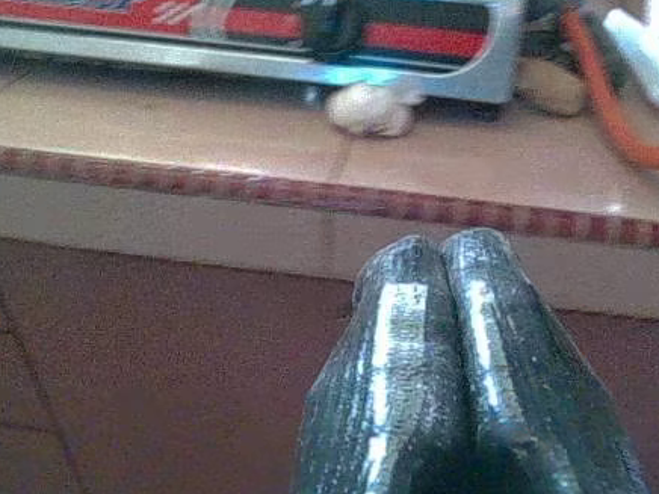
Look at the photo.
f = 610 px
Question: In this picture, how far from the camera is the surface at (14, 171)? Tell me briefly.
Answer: 40.6 cm or so.

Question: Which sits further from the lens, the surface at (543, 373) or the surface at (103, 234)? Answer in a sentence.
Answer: The surface at (103, 234), it's more distant.

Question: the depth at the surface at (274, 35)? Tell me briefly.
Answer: Roughly 43.2 cm.

